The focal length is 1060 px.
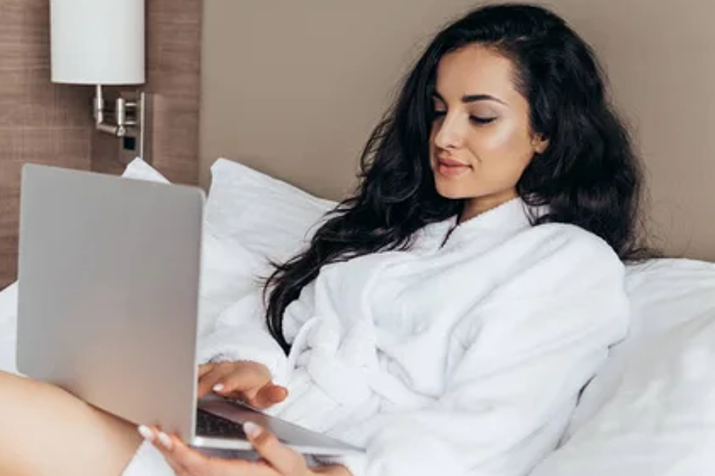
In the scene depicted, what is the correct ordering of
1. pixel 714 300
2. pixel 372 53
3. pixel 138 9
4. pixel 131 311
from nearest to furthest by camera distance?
pixel 131 311
pixel 714 300
pixel 372 53
pixel 138 9

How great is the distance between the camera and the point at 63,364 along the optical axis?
1.21m

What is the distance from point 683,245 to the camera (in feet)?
5.13

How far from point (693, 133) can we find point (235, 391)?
75cm

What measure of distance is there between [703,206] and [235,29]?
1226mm

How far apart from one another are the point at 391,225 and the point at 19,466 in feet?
2.31

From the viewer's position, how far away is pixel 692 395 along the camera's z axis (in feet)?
3.52

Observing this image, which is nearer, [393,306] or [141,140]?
[393,306]

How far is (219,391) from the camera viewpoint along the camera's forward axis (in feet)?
4.45

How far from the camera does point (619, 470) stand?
1.07 meters

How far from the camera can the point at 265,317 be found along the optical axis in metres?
1.67

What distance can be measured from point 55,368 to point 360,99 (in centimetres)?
101

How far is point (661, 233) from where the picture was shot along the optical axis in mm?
1587

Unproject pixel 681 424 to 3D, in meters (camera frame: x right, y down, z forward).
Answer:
(0.32, 0.19, 1.06)

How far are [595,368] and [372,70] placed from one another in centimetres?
90

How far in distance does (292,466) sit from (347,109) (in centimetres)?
111

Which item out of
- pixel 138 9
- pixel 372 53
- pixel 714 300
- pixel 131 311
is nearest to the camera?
pixel 131 311

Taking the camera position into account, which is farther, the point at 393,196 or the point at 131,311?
the point at 393,196

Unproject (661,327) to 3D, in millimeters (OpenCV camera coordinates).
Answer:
(382, 112, 1334)

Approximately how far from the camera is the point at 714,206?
1.52 m

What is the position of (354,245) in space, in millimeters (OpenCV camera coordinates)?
(-5, 12, 1651)

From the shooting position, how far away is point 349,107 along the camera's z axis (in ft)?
6.90
